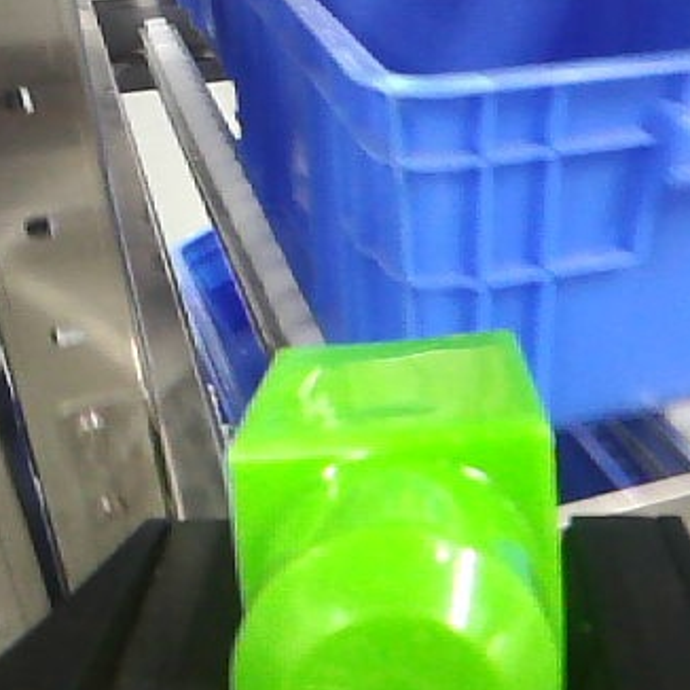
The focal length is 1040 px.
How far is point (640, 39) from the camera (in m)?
0.794
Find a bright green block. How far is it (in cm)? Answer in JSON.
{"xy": [398, 676], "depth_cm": 8.9}
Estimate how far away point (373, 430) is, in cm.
10.4
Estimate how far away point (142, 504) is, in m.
0.466
